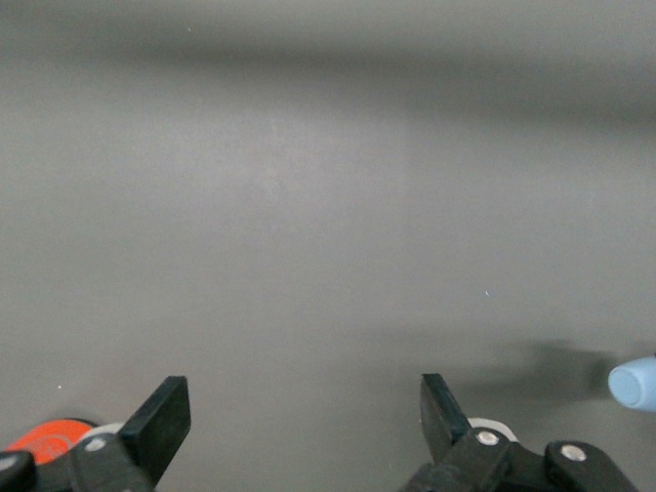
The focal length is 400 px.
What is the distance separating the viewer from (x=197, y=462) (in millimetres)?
669

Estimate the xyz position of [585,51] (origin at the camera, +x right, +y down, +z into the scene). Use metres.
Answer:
(0.387, -0.302, 0.598)

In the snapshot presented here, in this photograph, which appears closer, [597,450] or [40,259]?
[597,450]

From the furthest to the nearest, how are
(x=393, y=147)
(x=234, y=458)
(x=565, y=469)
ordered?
(x=234, y=458) > (x=393, y=147) > (x=565, y=469)

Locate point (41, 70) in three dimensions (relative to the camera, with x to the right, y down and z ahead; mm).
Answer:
(-463, -288, 630)

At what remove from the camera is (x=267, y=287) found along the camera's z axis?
2.111 feet

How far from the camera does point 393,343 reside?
642mm

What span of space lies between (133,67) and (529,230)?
0.677 metres

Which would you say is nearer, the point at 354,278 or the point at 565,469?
the point at 565,469

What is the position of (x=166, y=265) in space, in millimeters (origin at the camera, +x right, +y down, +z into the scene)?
(-269, 25, 646)

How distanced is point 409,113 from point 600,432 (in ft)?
1.968

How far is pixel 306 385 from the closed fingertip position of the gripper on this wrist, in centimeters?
51.5

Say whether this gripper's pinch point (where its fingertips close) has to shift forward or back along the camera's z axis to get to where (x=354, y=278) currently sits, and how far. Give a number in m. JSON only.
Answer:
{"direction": "forward", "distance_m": 0.473}

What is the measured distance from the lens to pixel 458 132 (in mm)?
614

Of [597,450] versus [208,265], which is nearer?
[597,450]

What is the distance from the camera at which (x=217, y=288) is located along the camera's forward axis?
646 mm

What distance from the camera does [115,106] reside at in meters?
0.630

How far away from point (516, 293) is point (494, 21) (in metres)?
0.422

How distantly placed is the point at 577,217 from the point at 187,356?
0.667m

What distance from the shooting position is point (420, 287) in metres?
0.634

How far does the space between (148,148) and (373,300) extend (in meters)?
0.436

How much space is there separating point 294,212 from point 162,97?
278mm

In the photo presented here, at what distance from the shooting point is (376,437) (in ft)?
2.146

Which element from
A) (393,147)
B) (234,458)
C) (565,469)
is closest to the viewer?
(565,469)

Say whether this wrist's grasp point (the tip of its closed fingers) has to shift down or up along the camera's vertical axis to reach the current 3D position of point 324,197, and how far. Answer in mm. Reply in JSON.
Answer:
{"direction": "up", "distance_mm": 146}

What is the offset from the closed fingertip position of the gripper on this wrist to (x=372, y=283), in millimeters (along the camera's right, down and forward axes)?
(76, -10, 472)

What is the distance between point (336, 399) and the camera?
2.140ft
